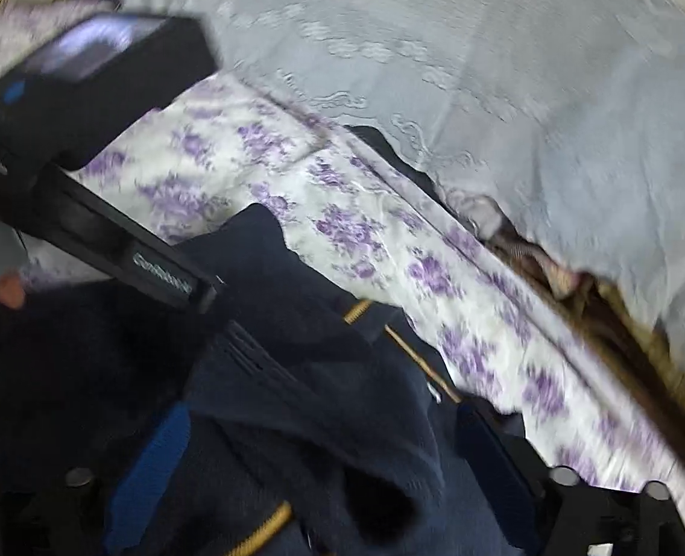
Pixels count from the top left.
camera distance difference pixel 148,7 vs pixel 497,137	13.7 cm
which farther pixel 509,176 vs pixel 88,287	pixel 509,176
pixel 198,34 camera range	10.0 cm
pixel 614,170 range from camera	42.2 cm
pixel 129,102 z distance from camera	8.8 cm
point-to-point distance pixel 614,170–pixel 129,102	58.1 cm
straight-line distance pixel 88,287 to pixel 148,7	91.4 cm
